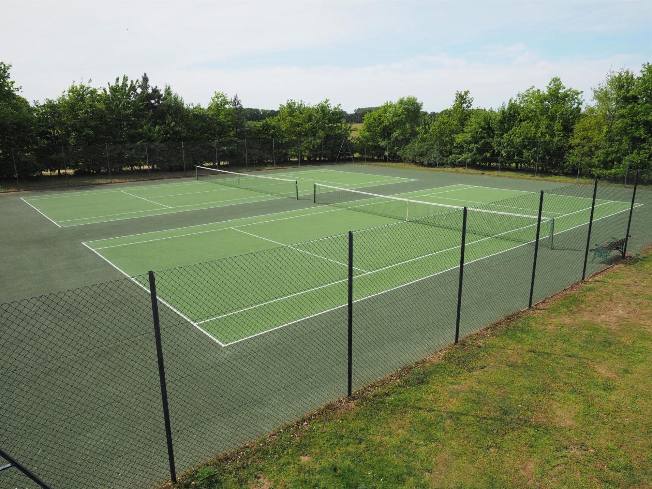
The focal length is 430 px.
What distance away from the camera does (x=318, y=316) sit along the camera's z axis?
1003cm

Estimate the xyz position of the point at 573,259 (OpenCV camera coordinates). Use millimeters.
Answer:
(8076, 506, 14016)

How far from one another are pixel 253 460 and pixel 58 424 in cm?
320

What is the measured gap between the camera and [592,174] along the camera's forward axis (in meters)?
34.6

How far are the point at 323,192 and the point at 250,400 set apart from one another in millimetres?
22640

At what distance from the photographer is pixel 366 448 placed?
5.70m

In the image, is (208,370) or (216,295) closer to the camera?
(208,370)

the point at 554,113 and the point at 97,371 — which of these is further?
the point at 554,113

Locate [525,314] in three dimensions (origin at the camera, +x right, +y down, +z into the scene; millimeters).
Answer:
(4580, 1604, 9844)

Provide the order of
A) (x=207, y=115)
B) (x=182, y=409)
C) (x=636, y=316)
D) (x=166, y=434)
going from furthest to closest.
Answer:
1. (x=207, y=115)
2. (x=636, y=316)
3. (x=182, y=409)
4. (x=166, y=434)

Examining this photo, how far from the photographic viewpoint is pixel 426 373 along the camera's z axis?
7465 millimetres

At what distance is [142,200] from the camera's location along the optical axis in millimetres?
26078

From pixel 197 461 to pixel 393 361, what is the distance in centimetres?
388

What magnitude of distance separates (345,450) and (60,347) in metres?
6.63

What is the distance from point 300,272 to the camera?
1323 cm

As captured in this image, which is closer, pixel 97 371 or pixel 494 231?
pixel 97 371

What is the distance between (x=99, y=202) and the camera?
993 inches

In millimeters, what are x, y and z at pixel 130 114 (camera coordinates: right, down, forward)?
(-17078, -11305, 37438)

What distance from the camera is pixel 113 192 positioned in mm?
28891

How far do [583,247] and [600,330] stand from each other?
7.61 meters

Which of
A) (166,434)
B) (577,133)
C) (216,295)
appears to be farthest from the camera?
(577,133)

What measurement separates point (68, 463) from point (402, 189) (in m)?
26.9

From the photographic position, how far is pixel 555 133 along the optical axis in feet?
121
